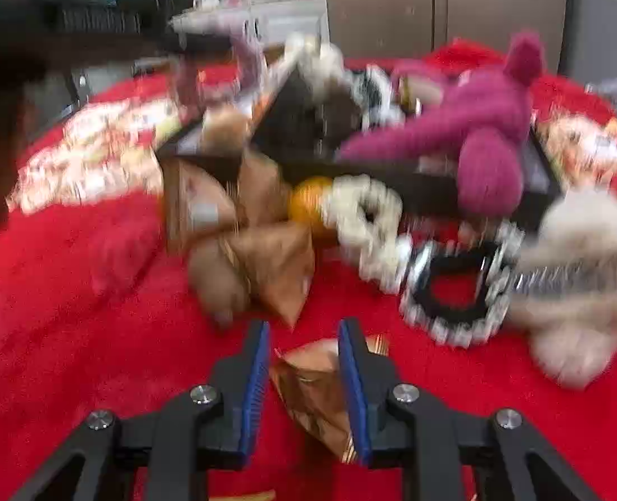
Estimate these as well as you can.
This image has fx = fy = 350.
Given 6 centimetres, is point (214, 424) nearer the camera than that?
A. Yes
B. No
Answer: B. No
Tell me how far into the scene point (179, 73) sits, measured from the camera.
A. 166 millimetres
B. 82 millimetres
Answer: A. 166 millimetres
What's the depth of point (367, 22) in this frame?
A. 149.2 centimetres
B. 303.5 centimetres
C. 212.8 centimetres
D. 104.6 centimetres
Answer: D. 104.6 centimetres
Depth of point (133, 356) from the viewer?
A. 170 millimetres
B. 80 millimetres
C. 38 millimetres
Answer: A. 170 millimetres
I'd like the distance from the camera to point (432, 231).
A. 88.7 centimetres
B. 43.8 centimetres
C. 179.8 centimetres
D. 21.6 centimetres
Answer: D. 21.6 centimetres
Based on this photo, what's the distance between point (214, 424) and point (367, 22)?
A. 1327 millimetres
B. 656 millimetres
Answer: A. 1327 millimetres
